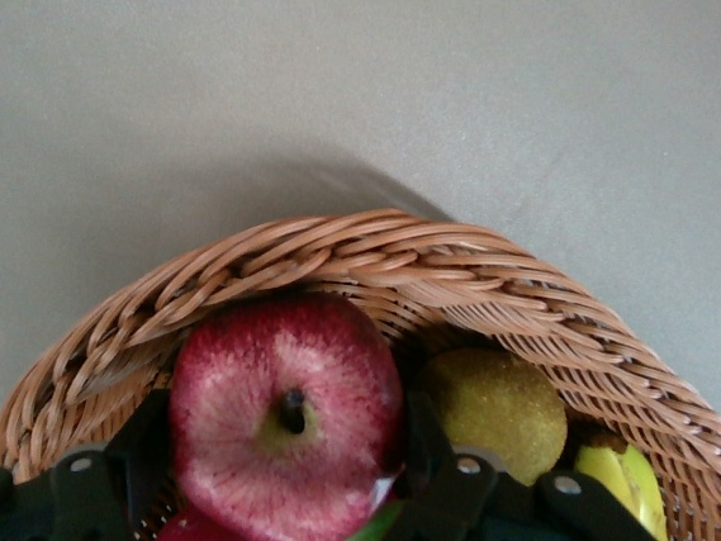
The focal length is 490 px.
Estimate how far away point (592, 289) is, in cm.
22.4
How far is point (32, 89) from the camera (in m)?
0.176
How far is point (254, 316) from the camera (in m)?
0.140
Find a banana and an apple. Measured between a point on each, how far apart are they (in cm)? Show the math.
Banana: pixel (607, 458), depth ≈ 20.2 cm
Apple: pixel (285, 398), depth ≈ 13.5 cm
Offset across the image ≈ 13.7 cm
Depth offset = 20.2 − 13.5 = 6.7 cm
Straight-line distance = √(offset across the image² + depth offset²) = √(13.7² + 6.7²) = 15.3 cm
